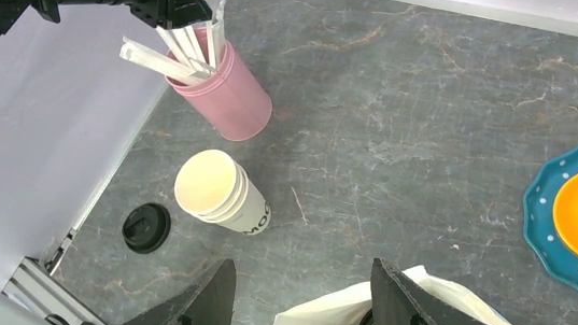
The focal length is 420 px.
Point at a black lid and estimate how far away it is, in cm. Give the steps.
Position in the image: (145, 227)
Edges: (128, 246), (165, 209)
Apparent span = sqrt((165 - 128)^2 + (246 - 209)^2) = 52 px
Real span: about 8.7 cm
Depth = focal length * real span / apparent span = 420 * 8.7 / 52 = 70.3 cm
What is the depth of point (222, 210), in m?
0.524
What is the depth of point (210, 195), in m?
0.525
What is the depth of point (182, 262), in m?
0.674
